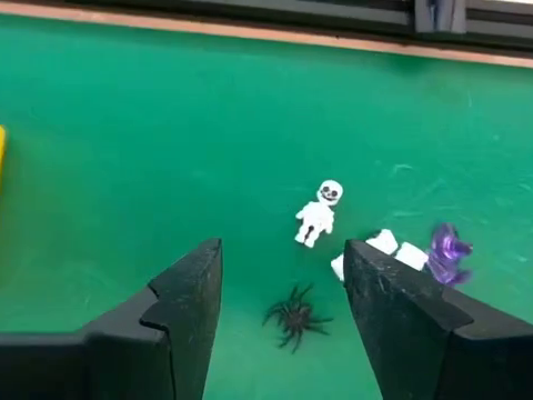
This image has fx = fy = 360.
[INFO] fingertip line-up move for the spider seen at <293, 310> (mm): 7 right, then 63 down
[INFO] the spider seen at <293, 310> camera range (mm): 185
